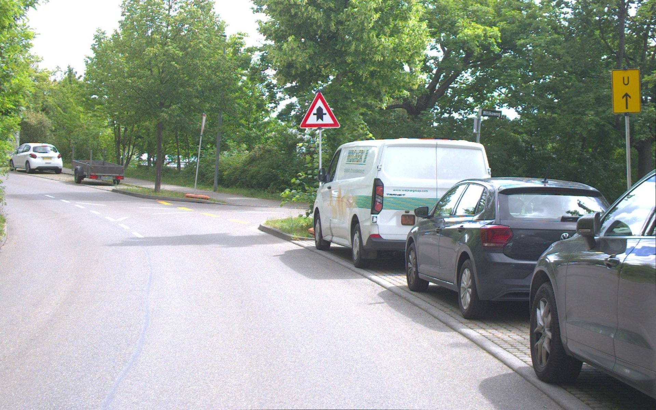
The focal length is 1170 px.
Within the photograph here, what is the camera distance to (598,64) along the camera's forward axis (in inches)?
1706

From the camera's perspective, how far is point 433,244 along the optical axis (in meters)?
13.7

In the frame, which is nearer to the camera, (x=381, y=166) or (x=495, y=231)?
(x=495, y=231)

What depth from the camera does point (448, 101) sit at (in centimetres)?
4992

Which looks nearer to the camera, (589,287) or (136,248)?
(589,287)

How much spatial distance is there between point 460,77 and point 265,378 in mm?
36304

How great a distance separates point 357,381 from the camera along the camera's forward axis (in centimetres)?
880

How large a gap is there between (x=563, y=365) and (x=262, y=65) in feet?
144

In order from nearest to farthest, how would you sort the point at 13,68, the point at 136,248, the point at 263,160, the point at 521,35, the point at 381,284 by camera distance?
the point at 381,284 → the point at 13,68 → the point at 136,248 → the point at 521,35 → the point at 263,160

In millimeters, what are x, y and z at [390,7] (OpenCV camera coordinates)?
(1348, -4036, 24600)

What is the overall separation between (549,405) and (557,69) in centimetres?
3458

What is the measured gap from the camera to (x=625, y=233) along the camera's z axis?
7.31m

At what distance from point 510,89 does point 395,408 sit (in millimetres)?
36033

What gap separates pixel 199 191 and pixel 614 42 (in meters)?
18.3

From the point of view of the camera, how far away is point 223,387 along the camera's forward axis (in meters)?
8.46

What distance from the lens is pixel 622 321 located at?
688cm

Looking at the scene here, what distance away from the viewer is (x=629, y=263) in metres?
6.90

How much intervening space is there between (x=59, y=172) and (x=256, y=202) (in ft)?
71.8

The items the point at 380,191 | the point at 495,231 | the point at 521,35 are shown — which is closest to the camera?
the point at 495,231

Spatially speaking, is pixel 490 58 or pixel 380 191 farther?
pixel 490 58

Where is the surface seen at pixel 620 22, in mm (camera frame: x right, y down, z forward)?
(10733, -6452, 42601)

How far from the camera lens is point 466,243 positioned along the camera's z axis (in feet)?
40.5

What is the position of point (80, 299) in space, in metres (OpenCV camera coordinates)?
(-3.00, 1.19, 14.27)
